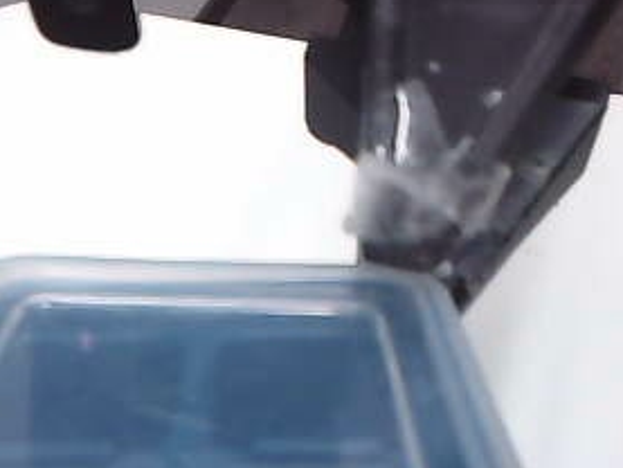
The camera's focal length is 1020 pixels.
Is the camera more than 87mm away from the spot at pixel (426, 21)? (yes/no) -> yes
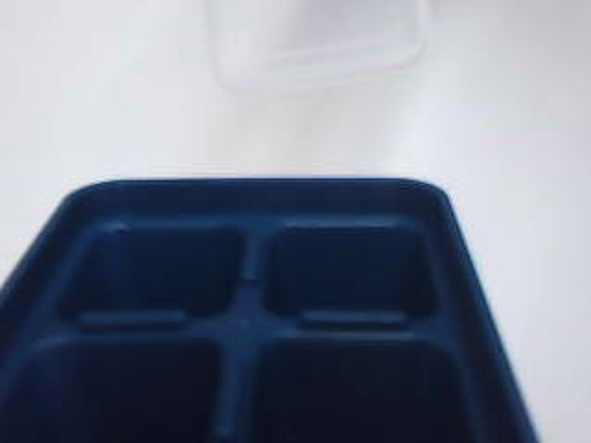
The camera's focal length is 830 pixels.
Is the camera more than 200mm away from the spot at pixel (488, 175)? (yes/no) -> yes
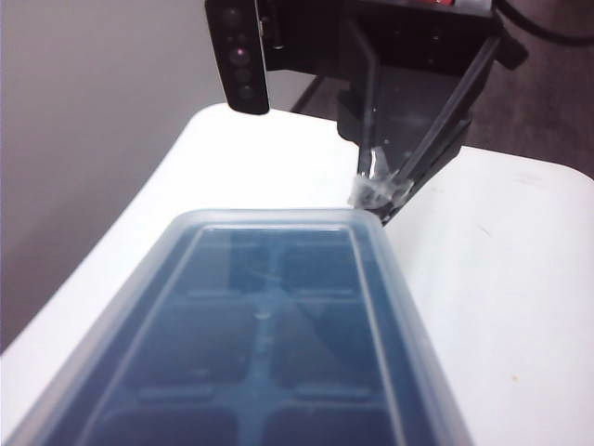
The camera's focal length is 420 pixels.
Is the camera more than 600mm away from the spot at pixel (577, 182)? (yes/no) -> no
